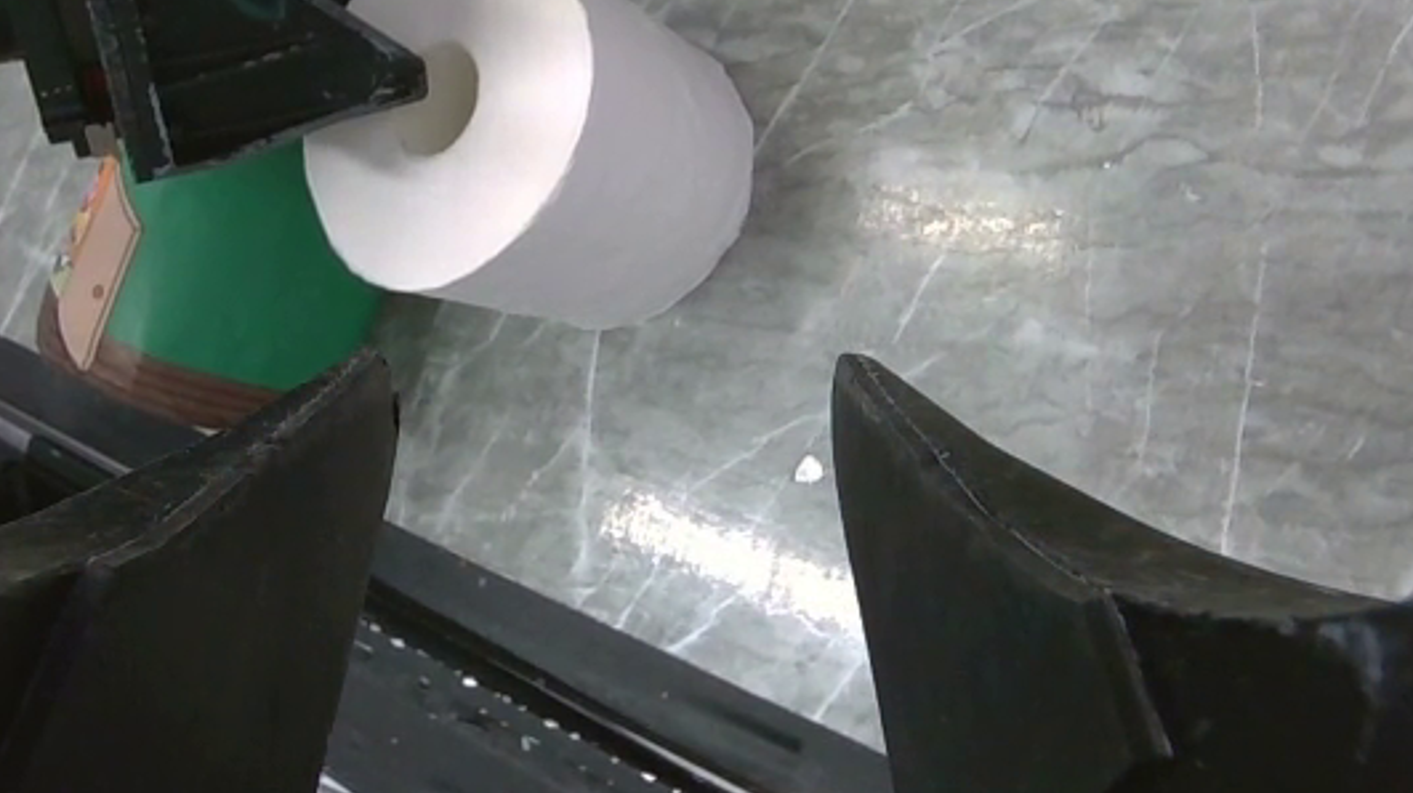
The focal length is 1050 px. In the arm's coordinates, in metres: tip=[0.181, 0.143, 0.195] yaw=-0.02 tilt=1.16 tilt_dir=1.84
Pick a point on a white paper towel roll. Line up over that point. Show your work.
White paper towel roll: pixel (562, 182)
Spot straight below the gripper: (984, 423)
Gap right in the image: about -0.078 m
Gap up in the image: about 0.061 m
Image right, in the arm's axes = (cos(yaw), sin(yaw)) = (cos(-0.02), sin(-0.02)) = (1.000, -0.020)
Image up, in the arm's axes = (-sin(yaw), cos(yaw)) = (0.020, 1.000)
Move = gap right * image right + gap up * image up = -0.078 * (1.000, -0.020) + 0.061 * (0.020, 1.000) = (-0.077, 0.063) m
Target = tip + move = (0.181, 0.143) + (-0.077, 0.063) = (0.104, 0.206) m
Length of the move = sqrt((-0.077)^2 + 0.063^2) = 0.099 m
Lined up already (within 0.02 m)? 0.099 >= 0.02, so no
